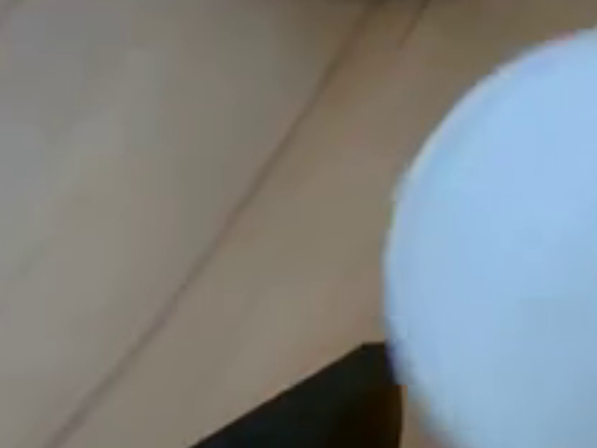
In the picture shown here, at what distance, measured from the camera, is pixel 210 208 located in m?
0.16

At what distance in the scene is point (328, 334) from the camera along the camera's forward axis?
0.14 metres

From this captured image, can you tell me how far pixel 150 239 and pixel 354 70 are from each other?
45 mm

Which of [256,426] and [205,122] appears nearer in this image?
[256,426]

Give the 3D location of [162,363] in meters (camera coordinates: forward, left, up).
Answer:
(0.144, 0.018, -0.020)

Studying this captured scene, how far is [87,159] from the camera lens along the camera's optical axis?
16.7 cm

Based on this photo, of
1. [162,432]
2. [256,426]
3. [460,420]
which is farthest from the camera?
[162,432]

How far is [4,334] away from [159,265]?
2.3 centimetres

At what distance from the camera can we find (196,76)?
17.2 centimetres

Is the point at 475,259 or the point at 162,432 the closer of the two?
the point at 475,259

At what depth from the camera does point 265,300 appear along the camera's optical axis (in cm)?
14.6

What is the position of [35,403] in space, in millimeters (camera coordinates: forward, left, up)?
(144, 35, -25)

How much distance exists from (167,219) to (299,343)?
32 millimetres

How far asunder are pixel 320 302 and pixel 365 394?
50mm

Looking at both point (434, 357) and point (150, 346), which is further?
point (150, 346)

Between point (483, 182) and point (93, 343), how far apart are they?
0.296 ft

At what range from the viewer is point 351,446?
0.09 meters

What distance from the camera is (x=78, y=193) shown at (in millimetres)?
163

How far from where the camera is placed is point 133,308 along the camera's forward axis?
14.9 centimetres

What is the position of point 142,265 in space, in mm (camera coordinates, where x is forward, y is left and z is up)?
(153, 23, -6)

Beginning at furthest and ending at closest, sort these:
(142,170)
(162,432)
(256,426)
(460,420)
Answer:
(142,170)
(162,432)
(256,426)
(460,420)

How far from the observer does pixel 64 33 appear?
184 millimetres

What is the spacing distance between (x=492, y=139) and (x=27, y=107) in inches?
4.69
